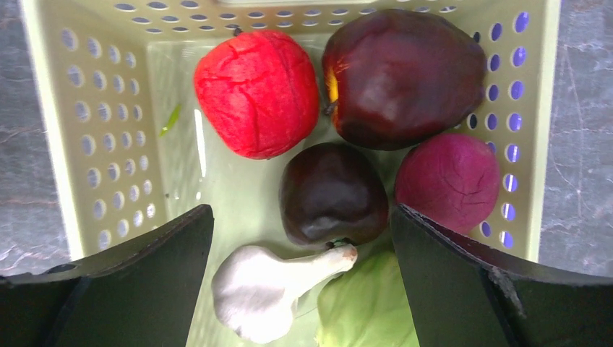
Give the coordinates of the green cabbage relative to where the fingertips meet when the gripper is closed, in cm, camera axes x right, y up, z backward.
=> 3.3, -5.2, -1.7
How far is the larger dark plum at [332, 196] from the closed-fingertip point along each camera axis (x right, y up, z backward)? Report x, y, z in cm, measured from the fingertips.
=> 1.6, 0.5, -1.2
